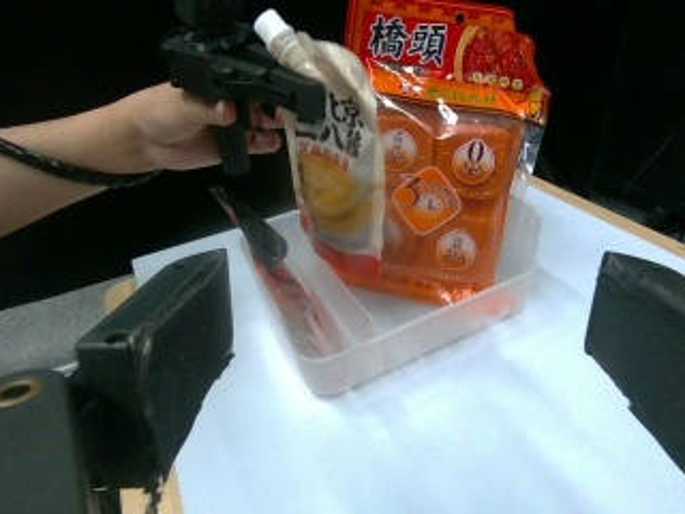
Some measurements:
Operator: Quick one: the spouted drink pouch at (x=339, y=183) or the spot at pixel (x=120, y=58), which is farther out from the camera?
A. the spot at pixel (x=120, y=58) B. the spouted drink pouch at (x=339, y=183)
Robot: A. the spot at pixel (x=120, y=58)
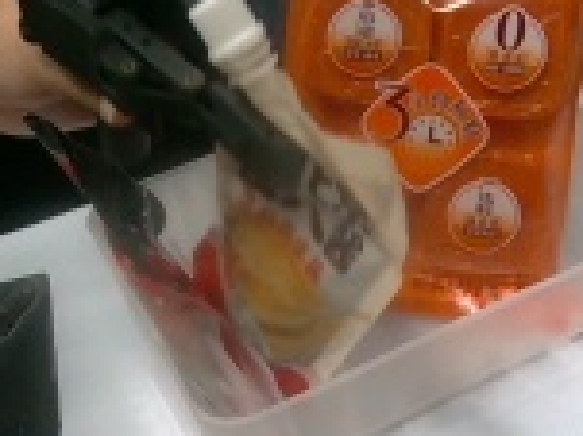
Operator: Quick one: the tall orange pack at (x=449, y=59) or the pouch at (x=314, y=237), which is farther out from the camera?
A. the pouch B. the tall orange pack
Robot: B. the tall orange pack
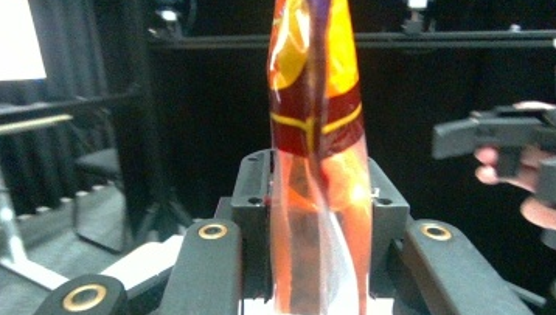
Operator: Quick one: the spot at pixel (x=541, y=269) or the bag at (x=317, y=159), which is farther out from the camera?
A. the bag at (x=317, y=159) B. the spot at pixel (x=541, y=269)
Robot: B. the spot at pixel (x=541, y=269)
